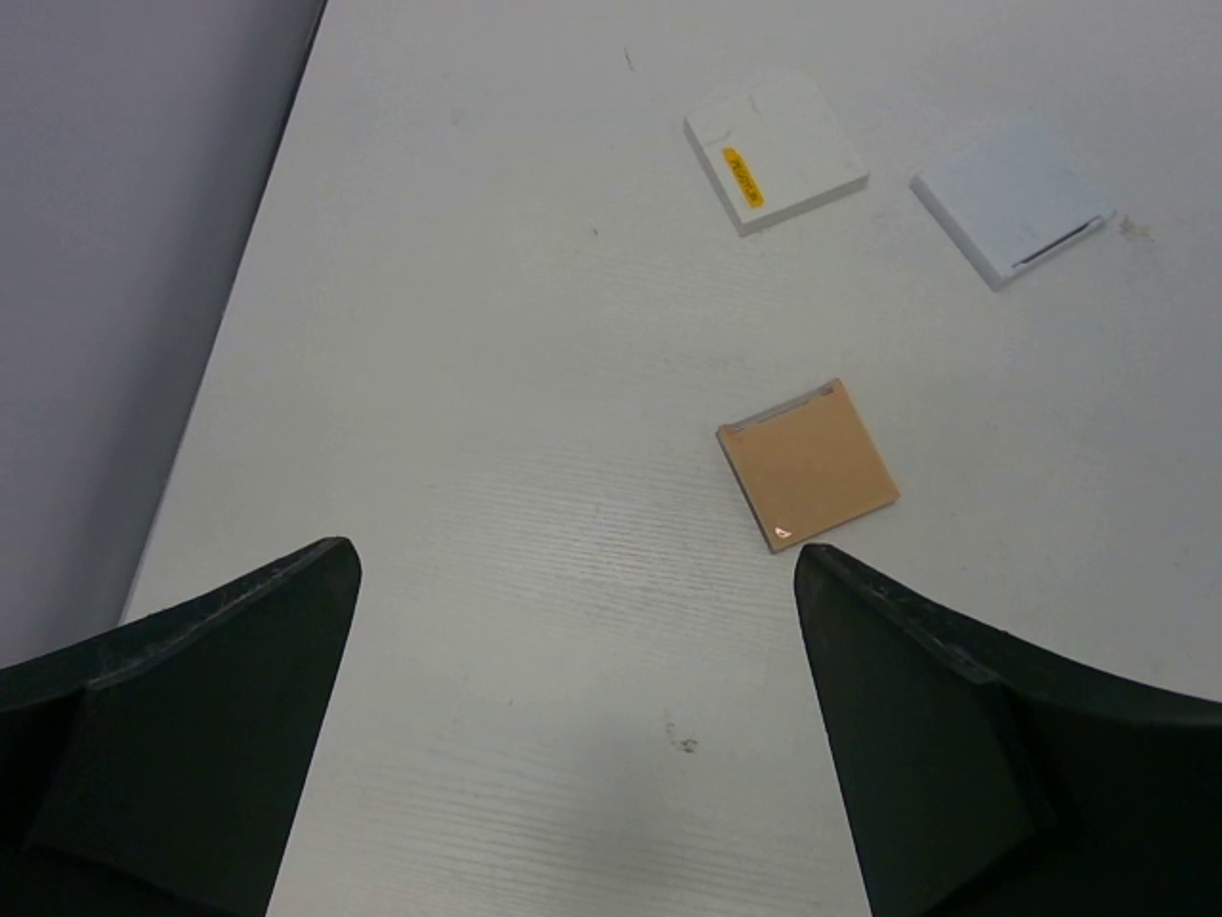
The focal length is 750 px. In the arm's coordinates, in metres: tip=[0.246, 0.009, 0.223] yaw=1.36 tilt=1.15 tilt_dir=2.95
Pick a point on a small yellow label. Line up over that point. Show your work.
Small yellow label: pixel (736, 161)
Spot straight below the gripper: (609, 626)
Offset right in the picture ≈ 0.069 m
Offset up in the picture ≈ 0.244 m
Picture right, in the arm's axes = (cos(yaw), sin(yaw)) = (cos(1.36), sin(1.36)) = (0.209, 0.978)
Picture up, in the arm's axes = (-sin(yaw), cos(yaw)) = (-0.978, 0.209)
Move = offset right × picture right + offset up × picture up = 0.069 × (0.209, 0.978) + 0.244 × (-0.978, 0.209) = (-0.224, 0.118) m
New position = tip + move = (0.246, 0.009) + (-0.224, 0.118) = (0.022, 0.127) m
Length of the move = √((-0.224)² + 0.118²) = 0.253 m
Already lined up (within 0.02 m)? 0.253 ≥ 0.02, so no
